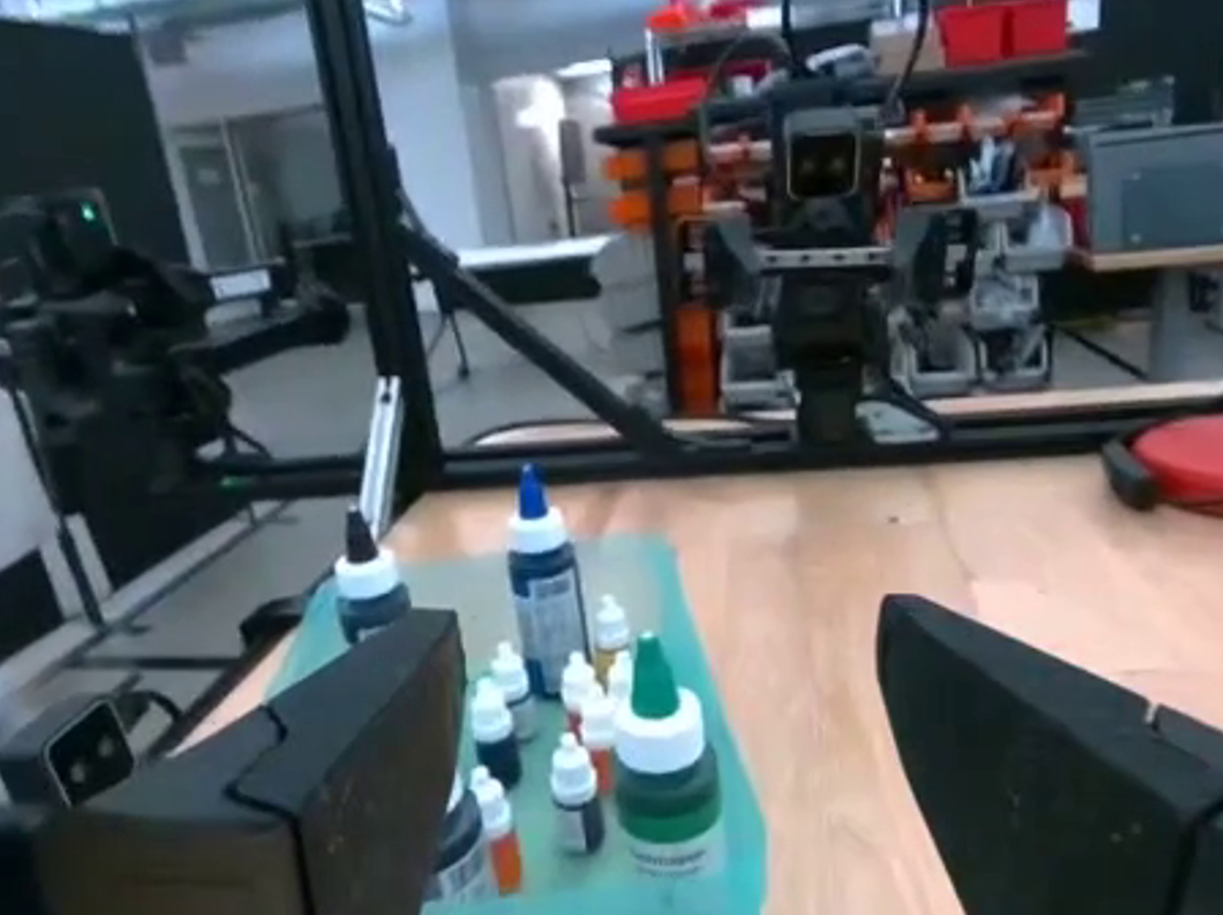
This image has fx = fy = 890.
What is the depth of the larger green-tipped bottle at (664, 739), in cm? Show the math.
Actual size ≈ 7.0 cm
Opposite edges: (658, 637), (672, 874)
Apparent size = √((672 − 658)² + (874 − 637)²) = 237 px
Distance = focal length × actual size ÷ apparent size = 890 × 7.0 ÷ 237 = 26.3 cm
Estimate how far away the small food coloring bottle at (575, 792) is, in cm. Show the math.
Actual size ≈ 4.7 cm
Opposite edges: (568, 733), (584, 854)
Apparent size = √((584 − 568)² + (854 − 733)²) = 122 px
Distance = focal length × actual size ÷ apparent size = 890 × 4.7 ÷ 122 = 34.3 cm
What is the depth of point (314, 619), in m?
0.423
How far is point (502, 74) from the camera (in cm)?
414.3
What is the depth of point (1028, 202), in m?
2.049
